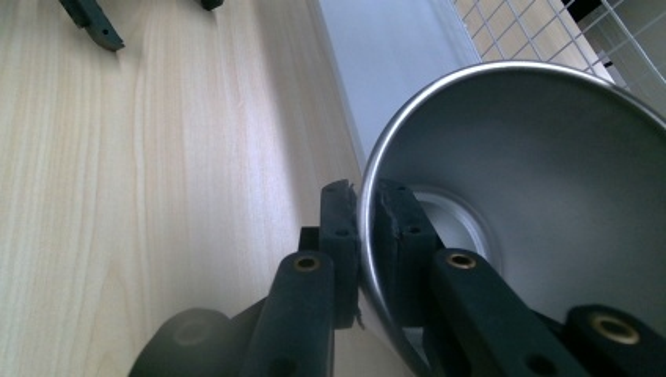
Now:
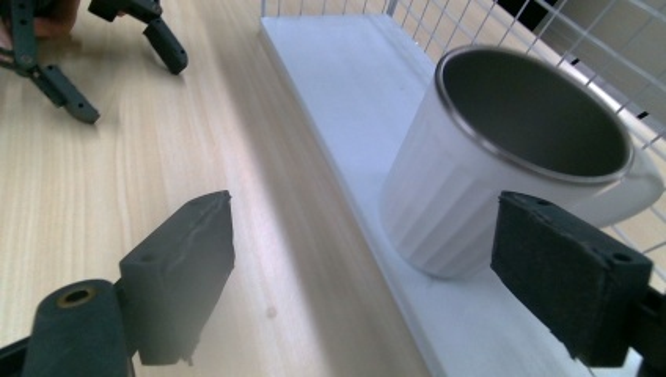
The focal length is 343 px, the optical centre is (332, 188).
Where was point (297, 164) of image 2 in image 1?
[321, 138]
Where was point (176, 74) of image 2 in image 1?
[208, 10]
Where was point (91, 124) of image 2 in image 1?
[113, 53]
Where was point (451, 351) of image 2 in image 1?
hidden
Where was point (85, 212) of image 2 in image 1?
[99, 151]
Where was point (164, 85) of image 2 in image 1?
[194, 21]
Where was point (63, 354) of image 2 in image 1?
on the gripper
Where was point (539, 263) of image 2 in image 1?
on the gripper
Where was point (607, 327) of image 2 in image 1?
on the gripper
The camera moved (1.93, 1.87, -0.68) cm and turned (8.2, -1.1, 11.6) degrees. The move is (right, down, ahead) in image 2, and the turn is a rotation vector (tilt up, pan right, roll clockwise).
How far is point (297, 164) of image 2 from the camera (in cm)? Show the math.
Same point in image 1: (321, 138)
Lens distortion: small
With the camera's turn undone = (321, 138) rotated by (-8.2, 1.1, -11.6) degrees = (323, 190)
Shift in x = 323 - 297 = 26 px
Pixels from centre = 323 - 332 = -9 px
Depth = (focal length * move right - pixels from centre * move ahead) / shift = (343 * 1.93 - (-9) * (-0.68)) / 26 = (661.99 - 6.12) / 26 = 655.87 / 26 = 25.2 cm
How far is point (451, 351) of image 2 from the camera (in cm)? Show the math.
Same point in image 1: hidden, so can't triangulate
Depth: about 17.5 cm
